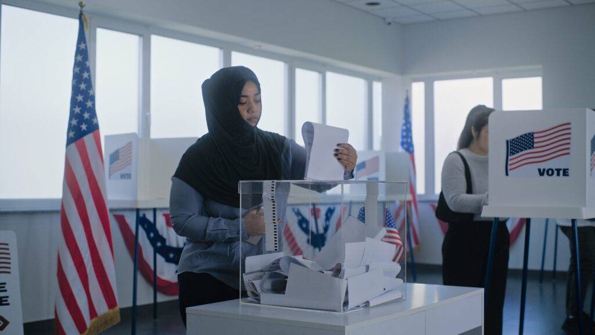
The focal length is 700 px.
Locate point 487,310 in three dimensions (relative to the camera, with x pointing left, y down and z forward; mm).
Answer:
(-876, 658, 3227)

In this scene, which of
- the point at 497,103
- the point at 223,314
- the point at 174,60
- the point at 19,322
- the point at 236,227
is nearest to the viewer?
the point at 223,314

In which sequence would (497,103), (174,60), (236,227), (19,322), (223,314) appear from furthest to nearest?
(497,103) > (174,60) > (19,322) > (236,227) > (223,314)

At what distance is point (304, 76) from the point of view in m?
7.77

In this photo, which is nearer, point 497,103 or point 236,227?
point 236,227

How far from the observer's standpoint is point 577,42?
7762 millimetres

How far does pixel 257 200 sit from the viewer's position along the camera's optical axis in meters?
1.71

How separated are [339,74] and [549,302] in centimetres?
371

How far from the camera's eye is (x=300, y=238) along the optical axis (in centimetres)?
169

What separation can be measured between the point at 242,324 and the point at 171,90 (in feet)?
15.8

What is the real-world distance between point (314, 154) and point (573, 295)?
12.2 feet

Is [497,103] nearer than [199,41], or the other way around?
[199,41]

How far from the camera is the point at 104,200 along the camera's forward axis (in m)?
4.19

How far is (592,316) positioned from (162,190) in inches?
127

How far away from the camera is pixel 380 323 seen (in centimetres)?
148

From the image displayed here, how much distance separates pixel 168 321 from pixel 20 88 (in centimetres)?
200

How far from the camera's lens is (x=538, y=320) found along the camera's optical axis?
5.18 m

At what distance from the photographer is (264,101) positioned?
23.5 ft

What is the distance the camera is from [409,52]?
29.6 ft

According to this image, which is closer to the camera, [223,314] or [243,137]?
[223,314]

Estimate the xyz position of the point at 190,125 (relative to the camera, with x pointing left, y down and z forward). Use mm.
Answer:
(969, -378, 6352)

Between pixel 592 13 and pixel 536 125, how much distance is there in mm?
5522

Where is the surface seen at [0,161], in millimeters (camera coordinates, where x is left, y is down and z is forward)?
(2064, -38, 4863)
